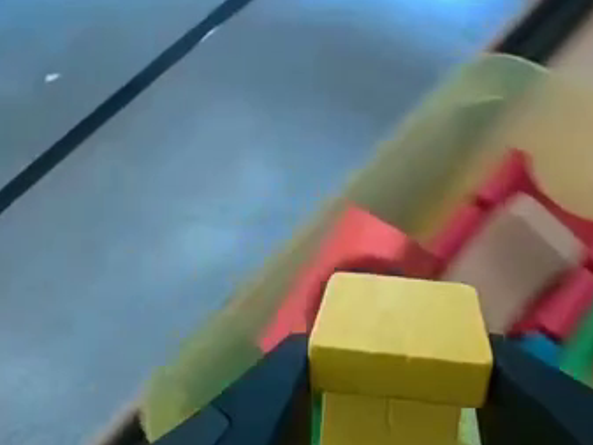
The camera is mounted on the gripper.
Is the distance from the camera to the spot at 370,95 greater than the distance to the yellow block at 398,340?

yes

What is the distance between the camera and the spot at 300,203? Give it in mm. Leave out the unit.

1300

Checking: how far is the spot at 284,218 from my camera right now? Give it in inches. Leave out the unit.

50.7

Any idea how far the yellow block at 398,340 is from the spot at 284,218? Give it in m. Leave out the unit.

1.195

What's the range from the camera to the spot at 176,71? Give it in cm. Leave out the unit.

162.0

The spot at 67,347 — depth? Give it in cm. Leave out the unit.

121.4

